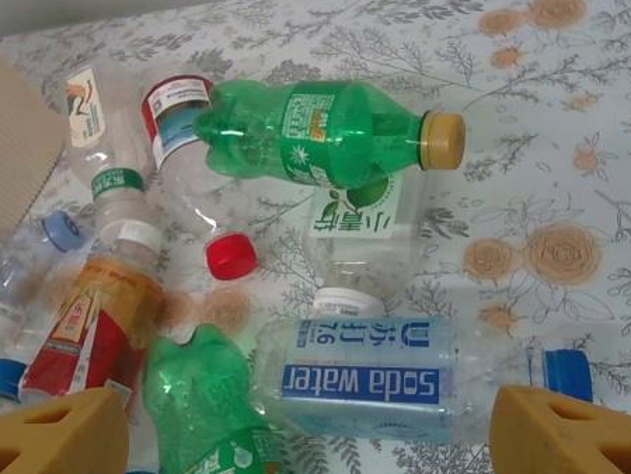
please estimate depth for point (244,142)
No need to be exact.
Approximately 33 centimetres
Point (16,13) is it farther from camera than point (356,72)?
Yes
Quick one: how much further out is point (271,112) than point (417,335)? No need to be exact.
Approximately 5 centimetres
